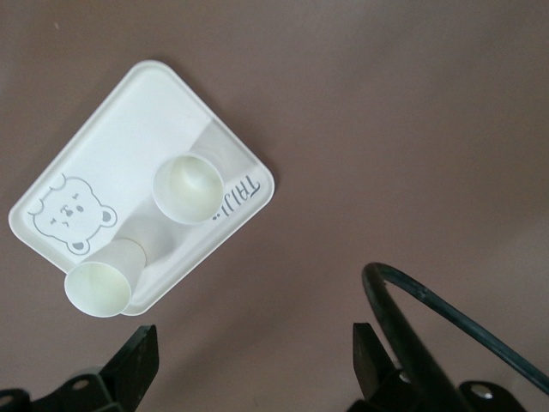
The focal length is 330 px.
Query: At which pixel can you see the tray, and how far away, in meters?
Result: [111, 163], 0.416 m
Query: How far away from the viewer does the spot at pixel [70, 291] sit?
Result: 0.384 m.
